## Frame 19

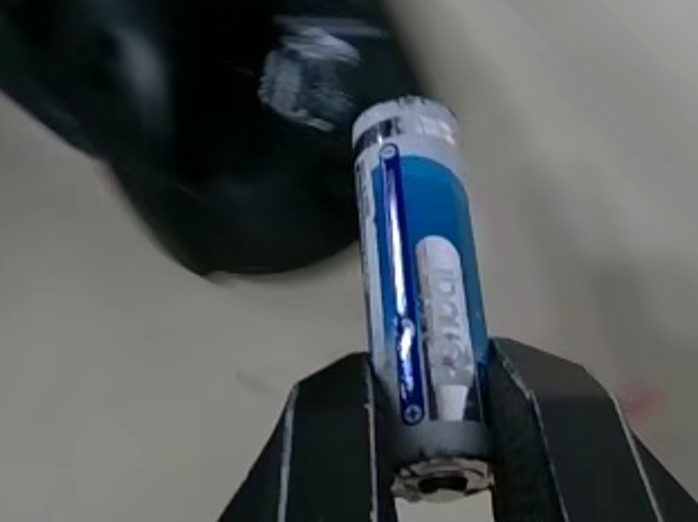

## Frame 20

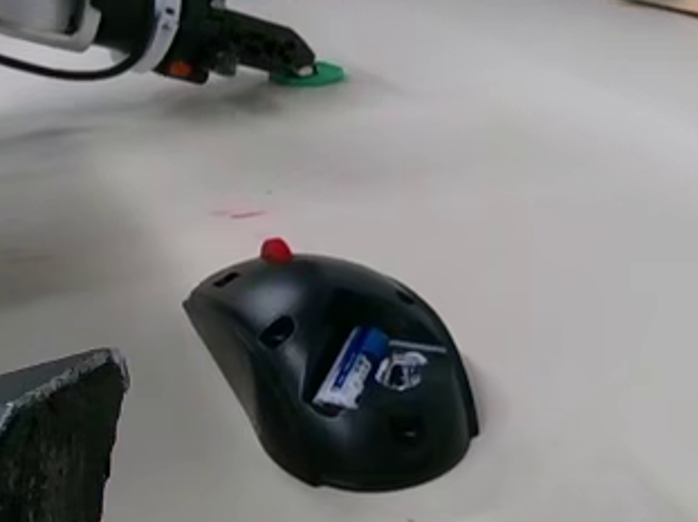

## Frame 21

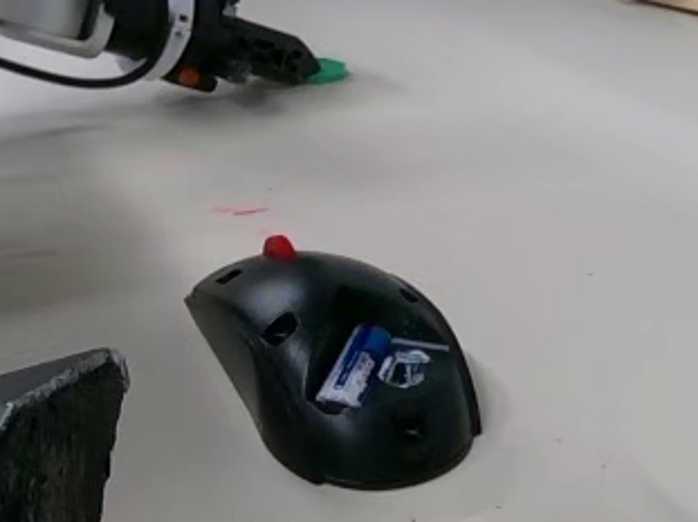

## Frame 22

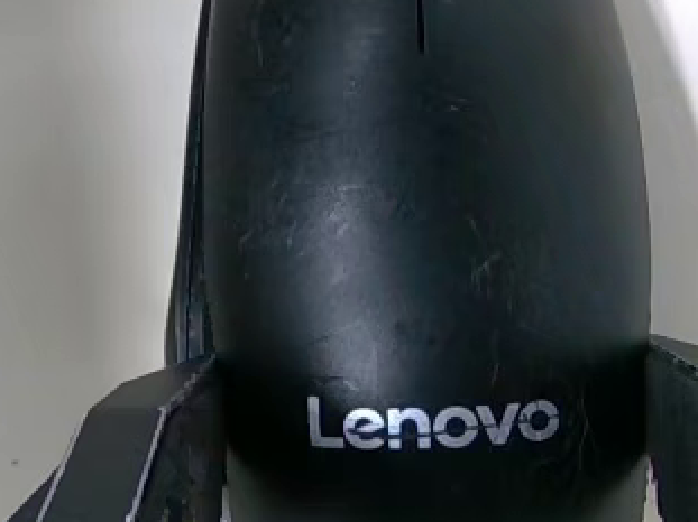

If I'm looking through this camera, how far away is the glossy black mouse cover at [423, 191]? About 9.1 cm
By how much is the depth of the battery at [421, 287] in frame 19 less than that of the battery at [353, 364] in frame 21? 12.8 cm
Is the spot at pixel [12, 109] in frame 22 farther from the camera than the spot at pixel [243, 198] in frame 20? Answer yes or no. No
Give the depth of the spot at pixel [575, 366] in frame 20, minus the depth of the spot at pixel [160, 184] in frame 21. -12.6 cm
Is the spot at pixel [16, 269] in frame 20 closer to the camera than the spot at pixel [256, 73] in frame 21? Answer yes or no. Yes
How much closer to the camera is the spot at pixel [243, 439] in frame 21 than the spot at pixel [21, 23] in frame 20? 20.7 cm
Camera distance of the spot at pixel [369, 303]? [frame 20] About 24.5 cm
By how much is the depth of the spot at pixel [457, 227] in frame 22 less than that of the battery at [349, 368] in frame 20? 13.7 cm
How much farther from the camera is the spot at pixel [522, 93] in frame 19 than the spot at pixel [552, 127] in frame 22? 6.9 cm
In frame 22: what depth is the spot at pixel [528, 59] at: About 10.1 cm
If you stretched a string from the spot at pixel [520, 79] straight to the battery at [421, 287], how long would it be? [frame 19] About 8.2 cm
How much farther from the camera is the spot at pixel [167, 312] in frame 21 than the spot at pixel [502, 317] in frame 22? 21.2 cm
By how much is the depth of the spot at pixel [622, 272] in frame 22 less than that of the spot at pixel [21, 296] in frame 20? 21.4 cm
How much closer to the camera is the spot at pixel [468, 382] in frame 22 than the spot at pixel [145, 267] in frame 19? 7.5 cm
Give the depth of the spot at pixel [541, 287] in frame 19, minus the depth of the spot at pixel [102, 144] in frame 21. -29.7 cm
